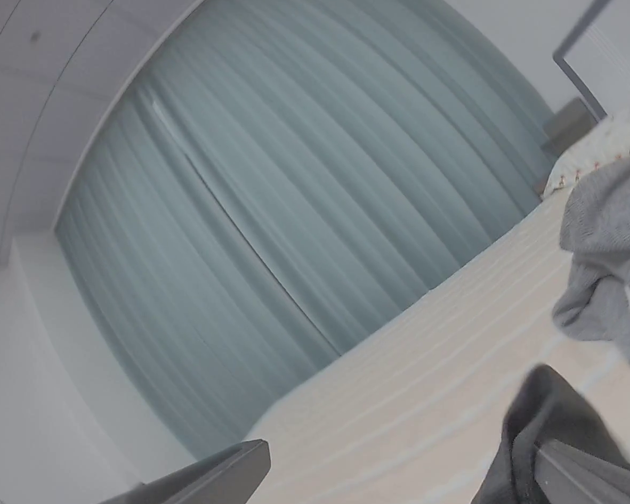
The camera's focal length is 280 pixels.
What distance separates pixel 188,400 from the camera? It's roughly 1.81m from the lens.
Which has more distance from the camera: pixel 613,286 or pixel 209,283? My answer is pixel 209,283.
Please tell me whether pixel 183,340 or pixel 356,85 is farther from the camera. Pixel 183,340, by depth.
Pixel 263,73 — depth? Depth: 1.53m.
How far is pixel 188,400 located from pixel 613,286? Estimated: 2.29m.
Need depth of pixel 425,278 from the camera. 1.26m from the camera.
